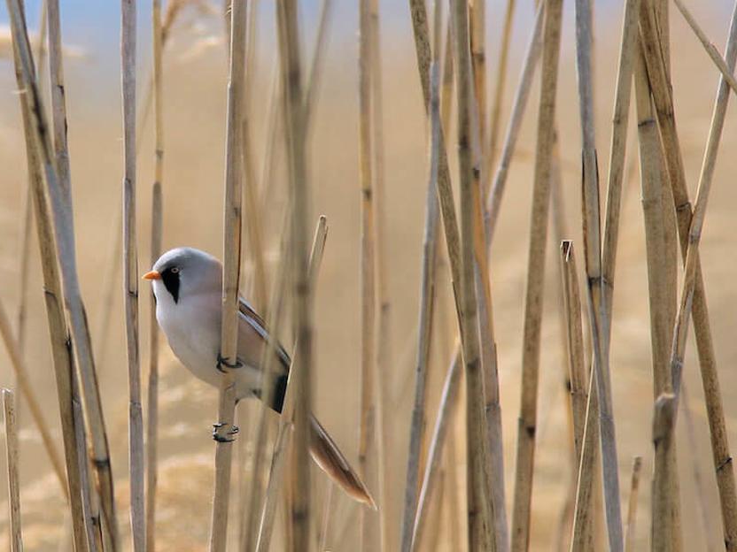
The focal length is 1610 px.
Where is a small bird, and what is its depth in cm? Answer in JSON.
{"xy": [205, 362], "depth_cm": 73.0}
